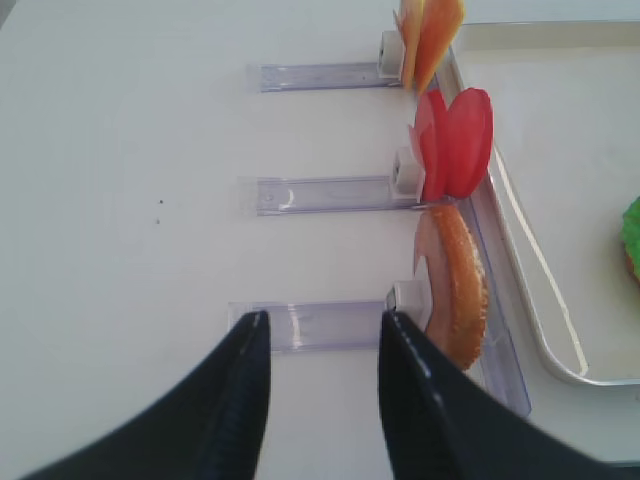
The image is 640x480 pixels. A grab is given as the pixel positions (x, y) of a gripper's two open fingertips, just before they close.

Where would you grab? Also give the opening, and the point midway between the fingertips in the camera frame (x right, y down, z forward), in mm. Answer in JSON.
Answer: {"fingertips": [[402, 130], [501, 150]], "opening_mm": 71, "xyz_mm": [94, -56, 355]}

